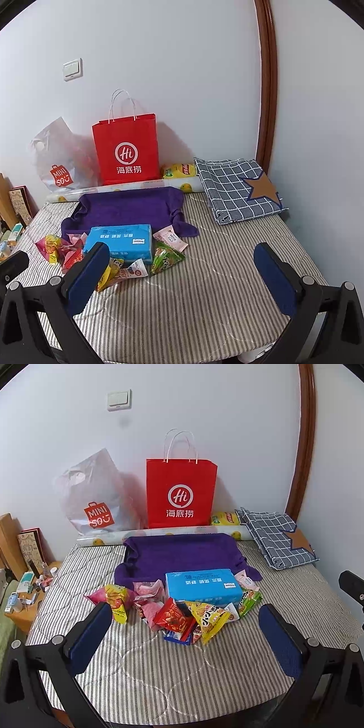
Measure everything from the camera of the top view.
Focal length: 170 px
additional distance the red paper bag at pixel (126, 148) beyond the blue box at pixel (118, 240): 23.6 cm
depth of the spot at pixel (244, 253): 37.6 cm
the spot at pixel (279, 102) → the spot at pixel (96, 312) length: 89.0 cm
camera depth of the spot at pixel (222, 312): 24.7 cm
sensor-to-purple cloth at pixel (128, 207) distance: 55.1 cm
